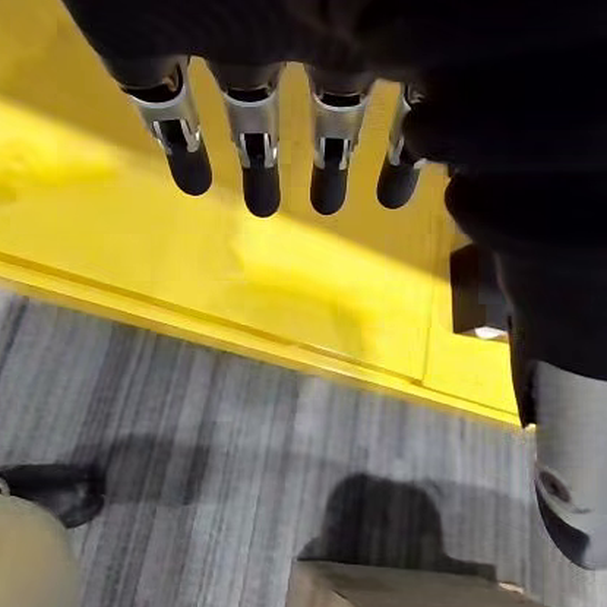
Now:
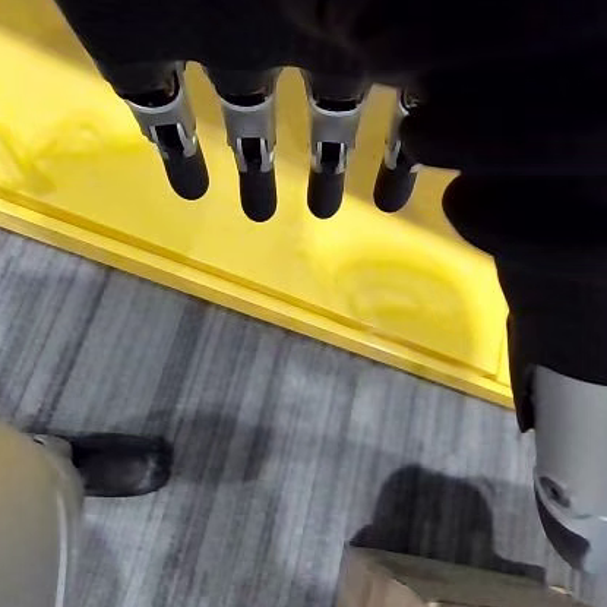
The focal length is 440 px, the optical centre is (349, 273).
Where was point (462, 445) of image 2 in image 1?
[408, 449]
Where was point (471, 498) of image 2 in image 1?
[419, 501]
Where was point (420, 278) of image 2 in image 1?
[346, 288]
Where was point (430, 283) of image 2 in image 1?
[357, 292]
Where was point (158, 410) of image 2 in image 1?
[88, 436]
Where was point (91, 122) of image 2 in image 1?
out of view
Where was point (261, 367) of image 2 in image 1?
[198, 385]
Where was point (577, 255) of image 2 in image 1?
on the gripper
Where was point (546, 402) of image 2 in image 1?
on the gripper
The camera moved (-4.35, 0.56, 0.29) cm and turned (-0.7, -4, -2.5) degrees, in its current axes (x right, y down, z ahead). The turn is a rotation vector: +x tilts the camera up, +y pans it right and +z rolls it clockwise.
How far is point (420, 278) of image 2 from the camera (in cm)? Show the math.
In image 1: (346, 288)
Lens distortion: small
Without the rotation = (346, 288) rotated by (0.7, 4, 2.5) degrees = (376, 283)
Shift in x = 376 − 420 = -44 px
Pixels from centre = 376 − 349 = 27 px
Depth = (focal length × move right − pixels from centre × move ahead) ÷ shift = (440 × (-4.35) − 27 × 0.29) ÷ (-44) = (-1914 − 7.83) ÷ (-44) = -1921.83 ÷ (-44) = 43.7 cm
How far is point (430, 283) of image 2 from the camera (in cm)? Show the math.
In image 1: (357, 292)
Lens distortion: small
Without the rotation = (357, 292) rotated by (0.7, 4, 2.5) degrees = (387, 288)
Shift in x = 387 − 430 = -43 px
Pixels from centre = 387 − 349 = 38 px
Depth = (focal length × move right − pixels from centre × move ahead) ÷ shift = (440 × (-4.35) − 38 × 0.29) ÷ (-43) = (-1914 − 11.02) ÷ (-43) = -1925.02 ÷ (-43) = 44.8 cm
